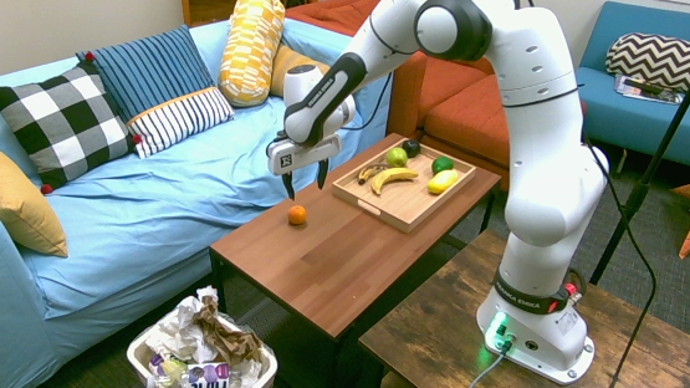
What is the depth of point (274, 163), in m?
1.186
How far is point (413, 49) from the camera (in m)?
0.886
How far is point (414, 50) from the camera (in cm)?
89.2
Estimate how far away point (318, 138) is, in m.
1.029
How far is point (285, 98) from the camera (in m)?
1.135
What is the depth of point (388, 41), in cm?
87.9
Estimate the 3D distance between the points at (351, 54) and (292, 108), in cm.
18.2
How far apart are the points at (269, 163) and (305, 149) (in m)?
0.096
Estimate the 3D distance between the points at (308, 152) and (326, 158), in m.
0.069
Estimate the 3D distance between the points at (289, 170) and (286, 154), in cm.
4.7
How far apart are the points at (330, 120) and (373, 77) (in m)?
0.152
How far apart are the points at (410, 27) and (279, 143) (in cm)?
45.1
